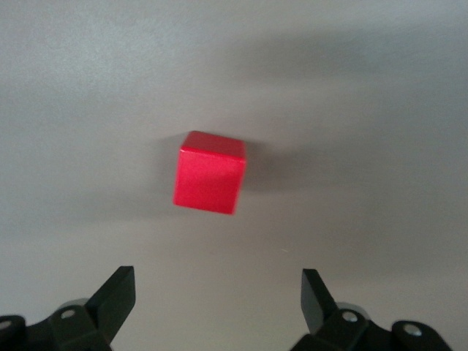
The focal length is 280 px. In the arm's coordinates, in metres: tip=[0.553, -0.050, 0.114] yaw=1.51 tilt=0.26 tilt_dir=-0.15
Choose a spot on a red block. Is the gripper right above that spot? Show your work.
Red block: at (212, 160)
Where the gripper would land: (228, 200)
Offset right in the image: about -0.007 m
Offset up in the image: about 0.055 m
Image right, in the arm's axes = (cos(yaw), sin(yaw)) = (cos(1.51), sin(1.51)) = (0.061, 0.998)
Image up, in the arm's axes = (-sin(yaw), cos(yaw)) = (-0.998, 0.061)
Move = offset right * image right + offset up * image up = -0.007 * (0.061, 0.998) + 0.055 * (-0.998, 0.061) = (-0.055, -0.004) m
Target = tip + move = (0.553, -0.050) + (-0.055, -0.004) = (0.498, -0.054) m
Distance to move = sqrt((-0.055)^2 + (-0.004)^2) = 0.055 m
Lined up (within 0.02 m)? 0.055 >= 0.02, so no
